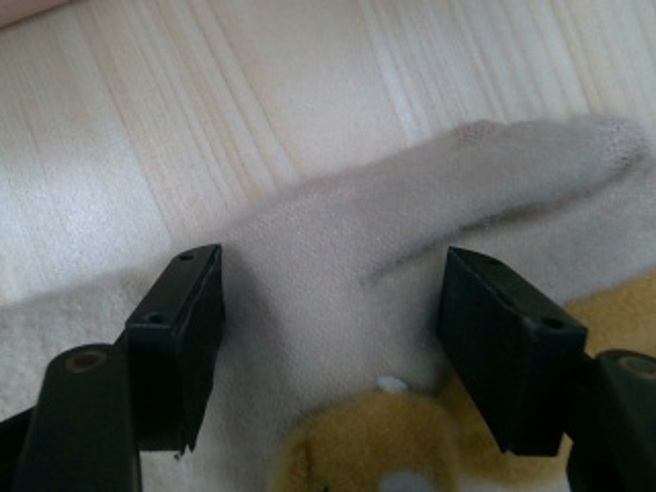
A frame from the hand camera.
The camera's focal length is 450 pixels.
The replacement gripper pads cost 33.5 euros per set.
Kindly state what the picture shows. The picture shows the black jaws of a gripper over soft greyish-beige fabric and a fuzzy golden-brown item on a wooden surface.
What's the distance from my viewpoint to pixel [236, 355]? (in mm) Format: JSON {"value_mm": 103}
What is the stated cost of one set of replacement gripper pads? 33.5 euros
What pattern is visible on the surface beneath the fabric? The surface displays a pale, streaked wood grain.
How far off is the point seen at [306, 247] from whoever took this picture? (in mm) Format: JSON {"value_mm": 102}
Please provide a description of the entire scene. A black two-jawed gripper is positioned above a soft, greyish-beige fabric item lying on a light wooden surface. A fuzzy, golden-brown object with white patches is visible along the lower part of the view. A small portion of a pinkish object appears in the upper left corner.
